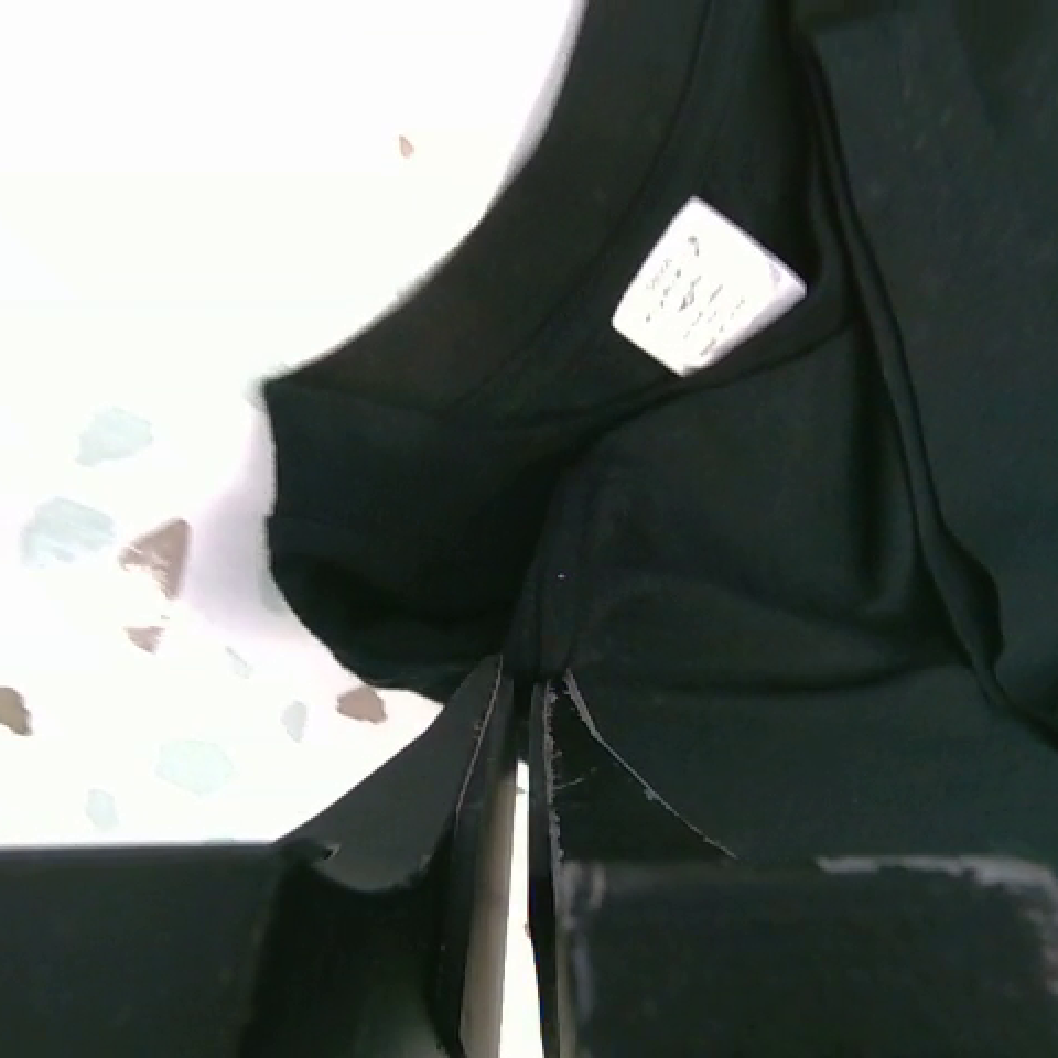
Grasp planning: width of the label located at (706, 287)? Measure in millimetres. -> 27
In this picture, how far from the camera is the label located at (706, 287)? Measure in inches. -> 6.9
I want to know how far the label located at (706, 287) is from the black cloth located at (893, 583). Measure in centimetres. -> 8.6
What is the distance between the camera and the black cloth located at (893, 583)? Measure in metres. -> 0.207
